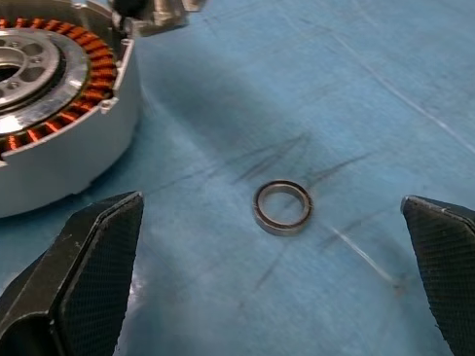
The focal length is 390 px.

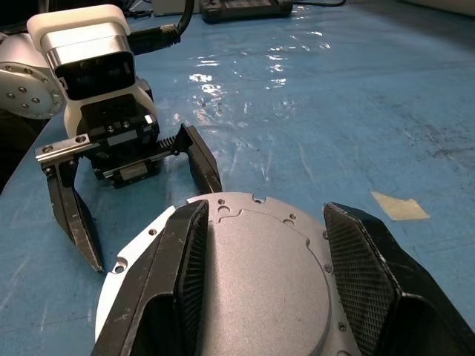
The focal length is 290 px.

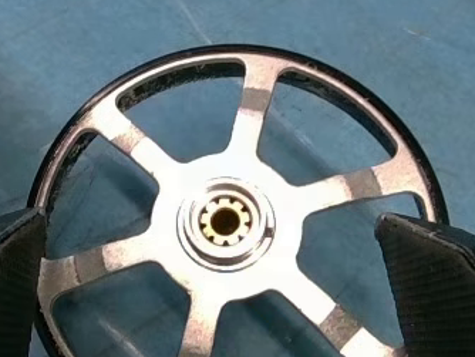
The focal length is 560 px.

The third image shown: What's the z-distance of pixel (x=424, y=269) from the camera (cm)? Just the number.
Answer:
9.4
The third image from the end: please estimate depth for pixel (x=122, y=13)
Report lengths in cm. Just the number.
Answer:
13.3
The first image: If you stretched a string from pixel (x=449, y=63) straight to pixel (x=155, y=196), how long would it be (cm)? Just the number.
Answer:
16.4
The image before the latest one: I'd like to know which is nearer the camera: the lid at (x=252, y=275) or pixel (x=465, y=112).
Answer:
lid at (x=252, y=275)
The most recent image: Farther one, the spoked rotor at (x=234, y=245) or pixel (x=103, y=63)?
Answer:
pixel (x=103, y=63)
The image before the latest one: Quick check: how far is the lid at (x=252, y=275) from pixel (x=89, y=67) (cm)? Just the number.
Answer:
13.8
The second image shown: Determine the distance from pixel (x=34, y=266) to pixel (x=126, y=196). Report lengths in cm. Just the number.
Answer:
7.3
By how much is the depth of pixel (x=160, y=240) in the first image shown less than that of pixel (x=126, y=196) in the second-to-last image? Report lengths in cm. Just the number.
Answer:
9.9
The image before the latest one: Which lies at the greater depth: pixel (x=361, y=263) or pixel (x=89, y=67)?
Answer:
pixel (x=89, y=67)
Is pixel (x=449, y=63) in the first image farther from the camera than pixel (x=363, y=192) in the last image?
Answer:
Yep
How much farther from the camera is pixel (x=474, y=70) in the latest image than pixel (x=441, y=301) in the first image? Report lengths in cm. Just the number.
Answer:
11.2
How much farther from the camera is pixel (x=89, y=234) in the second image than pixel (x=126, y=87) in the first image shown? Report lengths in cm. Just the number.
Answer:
4.6
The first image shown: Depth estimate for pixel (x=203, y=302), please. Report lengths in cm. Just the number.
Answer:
11.4
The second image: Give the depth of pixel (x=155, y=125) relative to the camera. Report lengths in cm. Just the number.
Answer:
19.6
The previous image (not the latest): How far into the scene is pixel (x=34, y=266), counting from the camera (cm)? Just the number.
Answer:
18.3
